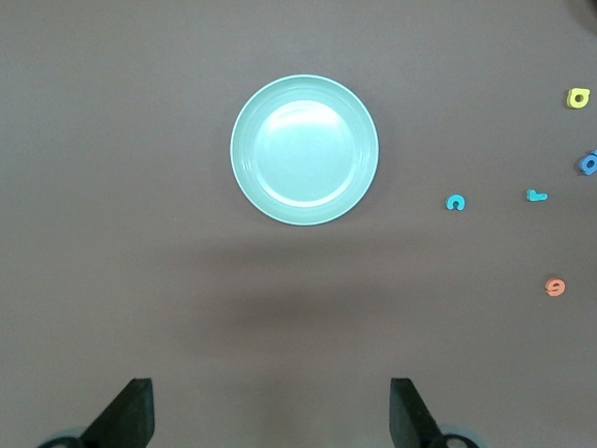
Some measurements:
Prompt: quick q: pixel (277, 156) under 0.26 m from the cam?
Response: No.

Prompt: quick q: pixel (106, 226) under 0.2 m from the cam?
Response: No.

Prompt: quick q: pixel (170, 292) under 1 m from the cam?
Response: Yes.

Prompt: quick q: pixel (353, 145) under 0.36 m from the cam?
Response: No.

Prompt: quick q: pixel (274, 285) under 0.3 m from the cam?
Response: No.

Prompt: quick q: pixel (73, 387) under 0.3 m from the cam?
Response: No.

